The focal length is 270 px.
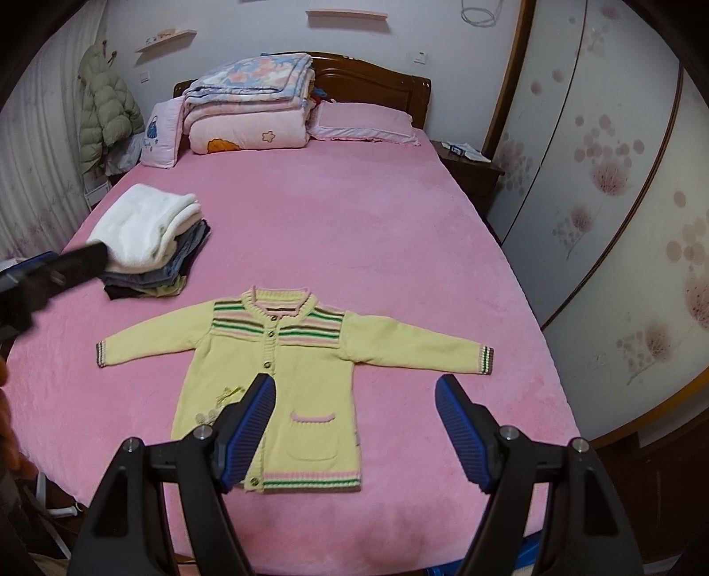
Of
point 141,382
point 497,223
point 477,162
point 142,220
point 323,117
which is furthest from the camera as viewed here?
point 497,223

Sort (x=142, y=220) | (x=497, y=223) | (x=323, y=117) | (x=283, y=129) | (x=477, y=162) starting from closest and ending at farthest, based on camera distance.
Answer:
1. (x=142, y=220)
2. (x=283, y=129)
3. (x=323, y=117)
4. (x=477, y=162)
5. (x=497, y=223)

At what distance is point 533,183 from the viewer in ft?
4.361

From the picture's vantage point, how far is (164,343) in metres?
0.464

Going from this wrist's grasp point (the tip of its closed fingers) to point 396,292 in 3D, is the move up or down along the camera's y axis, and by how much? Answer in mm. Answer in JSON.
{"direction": "up", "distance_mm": 66}

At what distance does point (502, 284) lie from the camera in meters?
0.698

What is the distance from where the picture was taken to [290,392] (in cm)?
44.9

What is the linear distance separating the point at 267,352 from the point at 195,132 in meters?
1.258

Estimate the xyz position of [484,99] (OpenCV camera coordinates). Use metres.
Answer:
(0.977, -1.553, 1.442)

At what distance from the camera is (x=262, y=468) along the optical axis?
34.8 centimetres

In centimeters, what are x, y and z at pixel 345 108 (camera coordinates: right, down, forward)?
(-5.7, -119.8, 133.9)

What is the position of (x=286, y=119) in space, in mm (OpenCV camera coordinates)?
(-327, -882, 1042)

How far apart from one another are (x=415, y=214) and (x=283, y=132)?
0.789 metres

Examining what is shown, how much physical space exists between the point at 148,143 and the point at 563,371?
2.481 metres

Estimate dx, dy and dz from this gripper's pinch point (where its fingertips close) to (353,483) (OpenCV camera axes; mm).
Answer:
(-3, 235, 219)

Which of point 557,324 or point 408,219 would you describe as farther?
point 557,324

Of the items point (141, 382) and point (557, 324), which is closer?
point (141, 382)

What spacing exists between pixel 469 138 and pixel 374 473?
224.9cm

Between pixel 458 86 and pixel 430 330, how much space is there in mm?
1911

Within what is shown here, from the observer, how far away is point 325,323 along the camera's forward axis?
1.811ft

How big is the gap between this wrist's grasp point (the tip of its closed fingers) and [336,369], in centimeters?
37.4

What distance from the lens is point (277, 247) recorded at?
2.280 feet

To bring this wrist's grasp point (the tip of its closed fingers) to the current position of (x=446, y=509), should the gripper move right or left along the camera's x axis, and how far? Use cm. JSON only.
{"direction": "right", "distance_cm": 15.0}

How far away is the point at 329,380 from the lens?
1.557 feet

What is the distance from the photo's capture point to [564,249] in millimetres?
1110

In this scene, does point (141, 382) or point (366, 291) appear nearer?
point (141, 382)

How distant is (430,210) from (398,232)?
215 millimetres
